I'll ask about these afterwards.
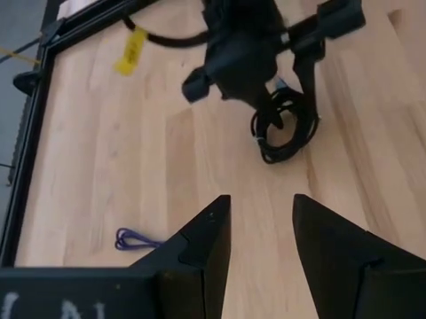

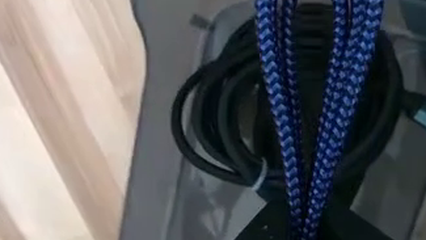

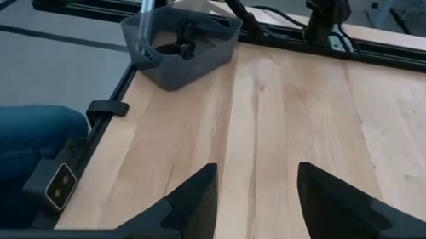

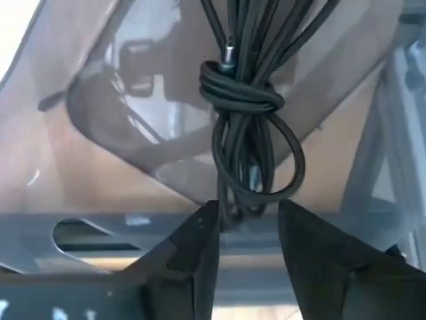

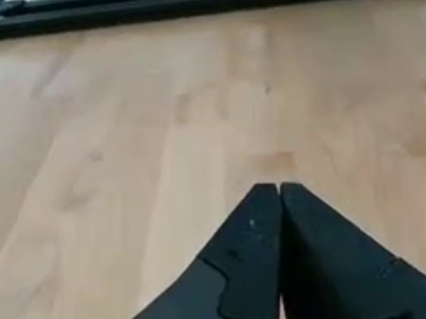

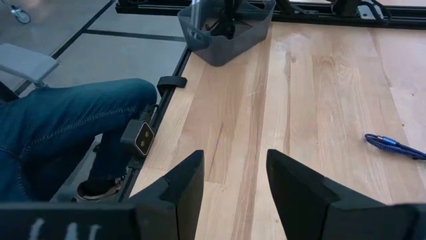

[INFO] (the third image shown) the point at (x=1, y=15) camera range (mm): 2185
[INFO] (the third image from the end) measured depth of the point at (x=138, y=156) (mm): 185
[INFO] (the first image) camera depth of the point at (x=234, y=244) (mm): 328
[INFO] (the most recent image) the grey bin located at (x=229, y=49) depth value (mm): 460
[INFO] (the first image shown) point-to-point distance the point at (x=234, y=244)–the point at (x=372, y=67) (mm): 263
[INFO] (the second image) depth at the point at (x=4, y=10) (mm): 222
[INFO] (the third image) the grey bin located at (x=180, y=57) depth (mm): 445
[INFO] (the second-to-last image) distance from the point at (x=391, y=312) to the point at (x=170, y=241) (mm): 296
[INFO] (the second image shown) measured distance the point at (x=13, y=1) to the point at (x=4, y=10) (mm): 6
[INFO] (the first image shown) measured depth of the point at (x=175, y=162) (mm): 412
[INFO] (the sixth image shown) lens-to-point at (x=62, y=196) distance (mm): 1006
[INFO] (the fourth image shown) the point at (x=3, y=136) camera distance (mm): 172
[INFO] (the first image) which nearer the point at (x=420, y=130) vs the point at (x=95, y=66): point at (x=420, y=130)
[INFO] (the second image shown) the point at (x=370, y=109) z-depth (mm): 169
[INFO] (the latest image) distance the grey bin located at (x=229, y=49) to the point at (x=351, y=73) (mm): 254
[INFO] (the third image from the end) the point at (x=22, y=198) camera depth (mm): 194
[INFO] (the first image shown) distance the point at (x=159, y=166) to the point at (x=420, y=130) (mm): 327
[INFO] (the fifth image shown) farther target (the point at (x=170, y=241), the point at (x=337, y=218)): point at (x=170, y=241)
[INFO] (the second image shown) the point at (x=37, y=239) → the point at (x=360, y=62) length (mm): 212
